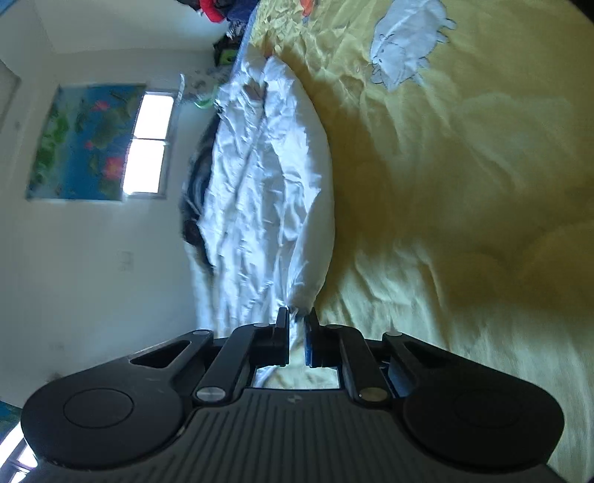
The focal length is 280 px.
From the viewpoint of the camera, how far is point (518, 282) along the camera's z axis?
0.07 metres

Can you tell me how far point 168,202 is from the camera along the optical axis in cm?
223.5

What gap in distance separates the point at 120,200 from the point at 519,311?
260.2 centimetres

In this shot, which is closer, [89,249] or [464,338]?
[464,338]

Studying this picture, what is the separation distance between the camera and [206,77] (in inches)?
76.58

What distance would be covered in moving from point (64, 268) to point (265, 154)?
256.8 cm

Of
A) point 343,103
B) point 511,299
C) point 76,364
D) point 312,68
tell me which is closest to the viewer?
point 511,299

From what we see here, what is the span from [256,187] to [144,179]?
7.740 feet

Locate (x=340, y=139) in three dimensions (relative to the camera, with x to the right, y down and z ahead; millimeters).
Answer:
(31, -75, 174)

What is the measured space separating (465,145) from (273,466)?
0.379ft

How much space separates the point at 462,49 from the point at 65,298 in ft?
9.26

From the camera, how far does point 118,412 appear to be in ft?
0.14

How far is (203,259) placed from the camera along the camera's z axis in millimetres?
1278

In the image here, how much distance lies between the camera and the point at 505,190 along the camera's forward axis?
7.2cm

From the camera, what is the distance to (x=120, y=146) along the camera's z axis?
6.665 ft

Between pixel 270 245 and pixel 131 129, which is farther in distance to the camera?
pixel 131 129

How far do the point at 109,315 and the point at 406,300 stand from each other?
2594mm

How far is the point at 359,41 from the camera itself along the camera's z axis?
0.473 ft

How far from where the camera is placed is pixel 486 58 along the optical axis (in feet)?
0.22

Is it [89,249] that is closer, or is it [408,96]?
[408,96]

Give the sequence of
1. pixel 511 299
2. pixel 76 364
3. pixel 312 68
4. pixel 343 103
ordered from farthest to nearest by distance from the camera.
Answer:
pixel 76 364
pixel 312 68
pixel 343 103
pixel 511 299

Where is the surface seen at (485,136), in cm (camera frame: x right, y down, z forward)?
(7.0, -4.1, 7.7)

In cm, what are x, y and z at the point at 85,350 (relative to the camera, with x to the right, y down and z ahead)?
(-193.6, 93.1, 187.5)
